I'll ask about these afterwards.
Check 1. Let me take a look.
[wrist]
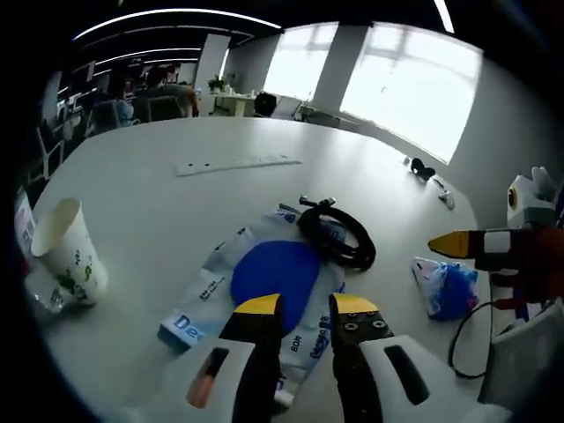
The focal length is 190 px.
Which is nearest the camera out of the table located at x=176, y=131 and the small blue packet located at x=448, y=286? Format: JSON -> {"estimate": "small blue packet"}
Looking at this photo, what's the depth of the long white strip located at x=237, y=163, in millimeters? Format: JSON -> {"estimate_mm": 359}
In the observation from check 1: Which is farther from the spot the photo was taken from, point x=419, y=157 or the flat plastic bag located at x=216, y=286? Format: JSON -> {"estimate": "point x=419, y=157"}
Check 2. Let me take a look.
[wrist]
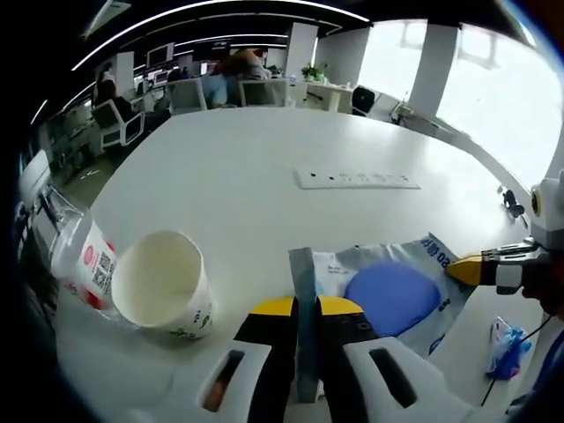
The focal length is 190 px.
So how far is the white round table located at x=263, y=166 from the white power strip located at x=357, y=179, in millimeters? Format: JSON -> {"estimate_mm": 178}
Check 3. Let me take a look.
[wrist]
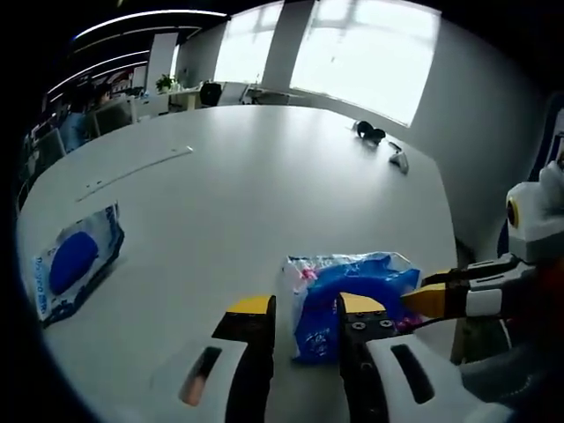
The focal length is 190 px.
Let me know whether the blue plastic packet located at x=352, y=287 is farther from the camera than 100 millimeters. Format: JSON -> {"estimate": true}
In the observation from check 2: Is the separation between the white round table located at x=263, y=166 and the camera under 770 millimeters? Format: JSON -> {"estimate": true}
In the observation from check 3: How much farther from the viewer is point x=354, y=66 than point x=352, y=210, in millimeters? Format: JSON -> {"estimate_mm": 1358}
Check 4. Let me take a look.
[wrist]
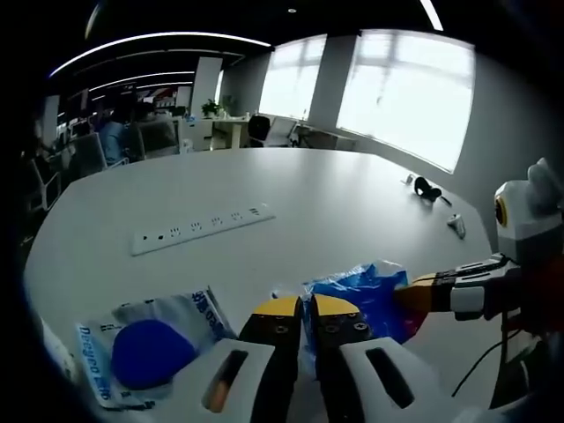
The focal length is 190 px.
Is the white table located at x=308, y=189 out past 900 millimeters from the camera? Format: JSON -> {"estimate": false}
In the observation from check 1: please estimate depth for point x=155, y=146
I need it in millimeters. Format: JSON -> {"estimate_mm": 345}
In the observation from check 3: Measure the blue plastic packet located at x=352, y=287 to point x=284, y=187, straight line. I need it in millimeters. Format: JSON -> {"estimate_mm": 206}
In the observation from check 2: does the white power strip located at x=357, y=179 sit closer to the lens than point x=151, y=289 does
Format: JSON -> {"estimate": false}
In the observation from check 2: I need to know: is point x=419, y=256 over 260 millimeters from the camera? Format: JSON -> {"estimate": false}
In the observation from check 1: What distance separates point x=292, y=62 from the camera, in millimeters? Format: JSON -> {"estimate_mm": 2845}
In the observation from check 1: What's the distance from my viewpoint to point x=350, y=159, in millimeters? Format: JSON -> {"estimate_mm": 623}
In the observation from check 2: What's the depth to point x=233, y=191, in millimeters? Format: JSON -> {"estimate_mm": 272}
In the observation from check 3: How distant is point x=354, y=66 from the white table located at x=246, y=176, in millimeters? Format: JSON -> {"estimate_mm": 2363}
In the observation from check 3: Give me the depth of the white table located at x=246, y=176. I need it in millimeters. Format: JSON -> {"estimate_mm": 309}
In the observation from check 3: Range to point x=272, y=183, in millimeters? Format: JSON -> {"estimate_mm": 307}
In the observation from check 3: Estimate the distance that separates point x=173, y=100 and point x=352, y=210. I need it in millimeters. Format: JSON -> {"estimate_mm": 5257}
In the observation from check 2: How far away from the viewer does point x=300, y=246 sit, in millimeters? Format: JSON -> {"estimate_mm": 218}
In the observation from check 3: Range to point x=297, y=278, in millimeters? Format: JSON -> {"estimate_mm": 167}
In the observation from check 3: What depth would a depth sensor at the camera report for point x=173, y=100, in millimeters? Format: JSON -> {"estimate_mm": 3183}
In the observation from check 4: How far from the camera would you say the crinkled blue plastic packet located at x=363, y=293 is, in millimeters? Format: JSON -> {"estimate_mm": 150}
